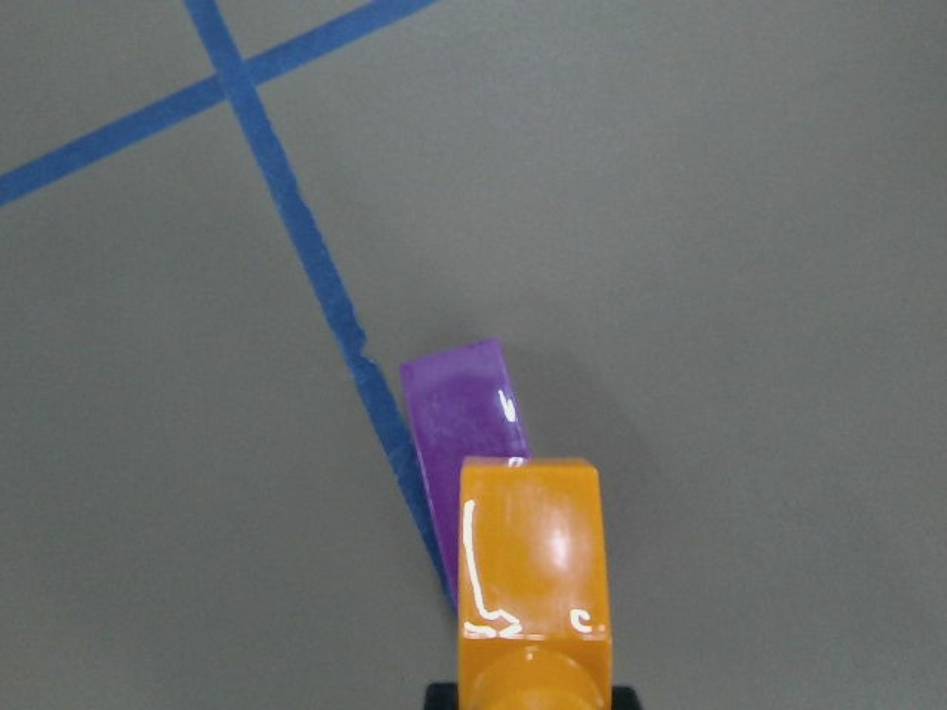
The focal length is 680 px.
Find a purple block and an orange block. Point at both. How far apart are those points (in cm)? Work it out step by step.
Purple block: pixel (459, 391), depth ≈ 20.7 cm
Orange block: pixel (534, 621), depth ≈ 14.3 cm
Gap in the image plane ≈ 4.8 cm
Depth gap = 20.7 - 14.3 = 6.4 cm
Straight-line distance = √(gap in the image plane² + depth gap²) = √(4.8² + 6.4²) = 8.0 cm
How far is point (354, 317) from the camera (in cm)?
22.4
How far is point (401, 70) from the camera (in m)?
0.229
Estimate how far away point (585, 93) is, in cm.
22.6
